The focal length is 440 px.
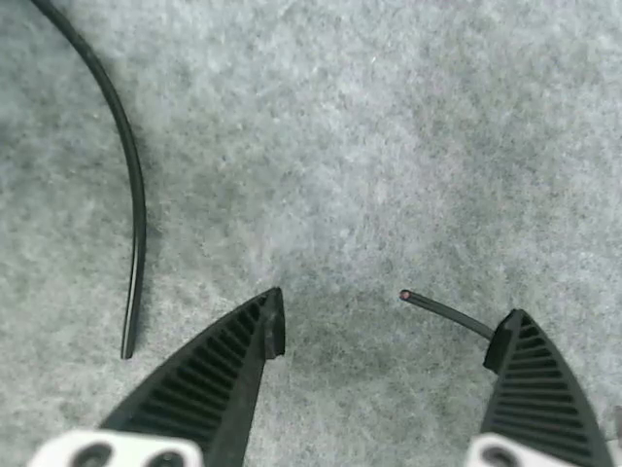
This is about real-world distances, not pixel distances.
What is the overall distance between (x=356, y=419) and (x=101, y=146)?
0.11m

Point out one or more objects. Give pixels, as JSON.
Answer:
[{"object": "loose black cord", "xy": [137, 196]}]

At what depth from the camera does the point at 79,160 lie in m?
0.12

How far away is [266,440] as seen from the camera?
0.452 feet

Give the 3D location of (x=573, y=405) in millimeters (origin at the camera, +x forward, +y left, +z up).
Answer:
(84, -49, -33)

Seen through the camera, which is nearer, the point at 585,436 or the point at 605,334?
the point at 585,436

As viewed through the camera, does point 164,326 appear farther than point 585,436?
Yes

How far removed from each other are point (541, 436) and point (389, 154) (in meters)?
0.09

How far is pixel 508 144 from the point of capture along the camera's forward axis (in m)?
0.15

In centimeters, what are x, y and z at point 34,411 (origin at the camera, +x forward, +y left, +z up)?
(12.4, 8.1, -5.0)

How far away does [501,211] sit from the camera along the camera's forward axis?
0.500ft

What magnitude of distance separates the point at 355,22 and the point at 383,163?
45 mm

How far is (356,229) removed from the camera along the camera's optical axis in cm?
14.1

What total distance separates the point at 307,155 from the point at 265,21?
0.04 m

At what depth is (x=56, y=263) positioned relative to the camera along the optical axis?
0.407 feet

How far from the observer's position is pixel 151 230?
0.13 metres

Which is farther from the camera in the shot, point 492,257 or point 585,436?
point 492,257

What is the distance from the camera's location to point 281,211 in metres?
0.14
